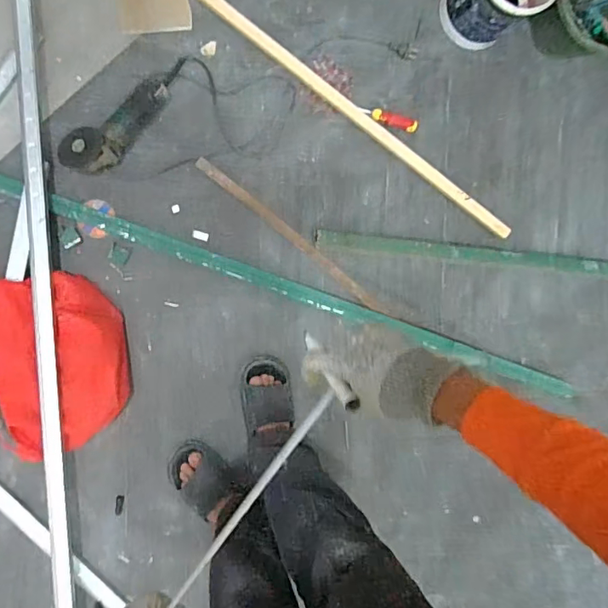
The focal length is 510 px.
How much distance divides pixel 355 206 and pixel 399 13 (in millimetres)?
474

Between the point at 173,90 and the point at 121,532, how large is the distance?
1.03 metres

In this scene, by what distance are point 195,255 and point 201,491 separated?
1.776ft

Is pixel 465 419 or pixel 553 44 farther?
pixel 553 44

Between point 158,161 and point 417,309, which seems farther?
point 417,309

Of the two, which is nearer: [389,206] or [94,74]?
[94,74]

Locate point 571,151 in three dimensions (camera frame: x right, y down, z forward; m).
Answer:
(0.691, -0.401, 1.405)

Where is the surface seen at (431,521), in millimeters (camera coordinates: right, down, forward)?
(317, 556, 1347)

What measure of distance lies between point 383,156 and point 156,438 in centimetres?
86.6

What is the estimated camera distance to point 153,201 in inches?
44.23

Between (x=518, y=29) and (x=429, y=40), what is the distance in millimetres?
221

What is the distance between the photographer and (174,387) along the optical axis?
3.821 ft

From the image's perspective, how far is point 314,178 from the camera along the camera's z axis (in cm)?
121.3

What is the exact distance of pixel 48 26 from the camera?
1023 mm

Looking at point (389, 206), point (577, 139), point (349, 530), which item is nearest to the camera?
point (349, 530)

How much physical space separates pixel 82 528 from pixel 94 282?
56.8cm

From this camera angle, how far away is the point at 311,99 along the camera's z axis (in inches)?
46.66

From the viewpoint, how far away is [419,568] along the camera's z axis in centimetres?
134.8

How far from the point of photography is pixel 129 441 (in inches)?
45.69

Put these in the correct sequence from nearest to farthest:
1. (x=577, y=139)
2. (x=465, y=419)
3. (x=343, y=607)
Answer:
1. (x=465, y=419)
2. (x=343, y=607)
3. (x=577, y=139)

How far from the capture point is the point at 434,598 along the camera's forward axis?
1.34m

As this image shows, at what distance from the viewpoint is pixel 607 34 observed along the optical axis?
3.922ft

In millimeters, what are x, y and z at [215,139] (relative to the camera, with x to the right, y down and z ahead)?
(-208, -379, 1144)
